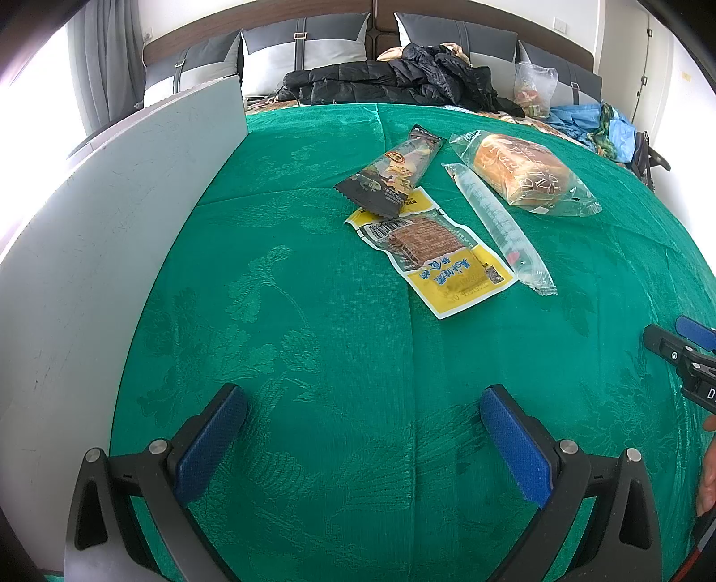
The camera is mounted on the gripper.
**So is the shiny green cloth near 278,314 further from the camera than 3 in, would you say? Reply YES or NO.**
YES.

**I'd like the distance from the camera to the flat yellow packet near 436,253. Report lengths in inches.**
I'd say 6.0 in.

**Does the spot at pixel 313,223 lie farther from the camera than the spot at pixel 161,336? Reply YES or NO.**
YES.

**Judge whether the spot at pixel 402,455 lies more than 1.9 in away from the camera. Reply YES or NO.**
YES.

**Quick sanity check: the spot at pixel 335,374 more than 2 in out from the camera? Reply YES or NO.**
YES.

